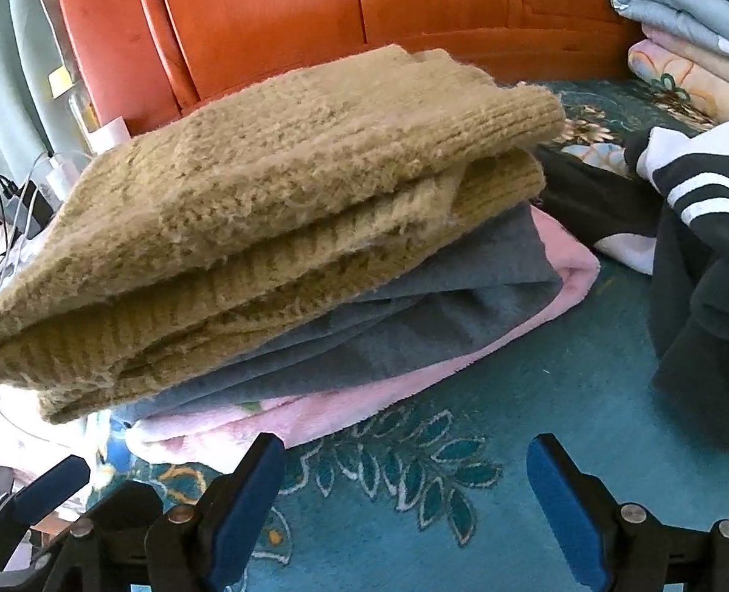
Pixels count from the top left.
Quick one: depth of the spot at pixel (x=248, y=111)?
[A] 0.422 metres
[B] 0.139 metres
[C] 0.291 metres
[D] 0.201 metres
D
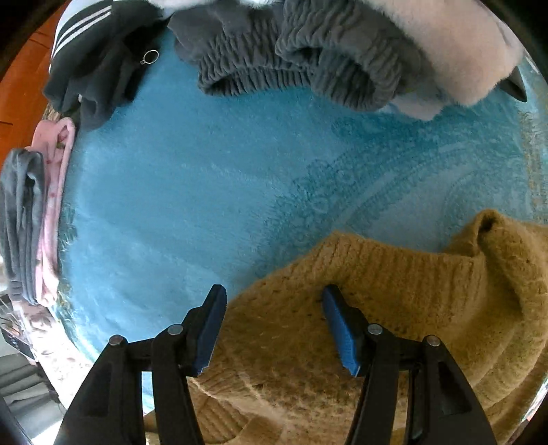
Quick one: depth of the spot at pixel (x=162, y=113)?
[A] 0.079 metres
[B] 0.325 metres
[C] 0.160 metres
C
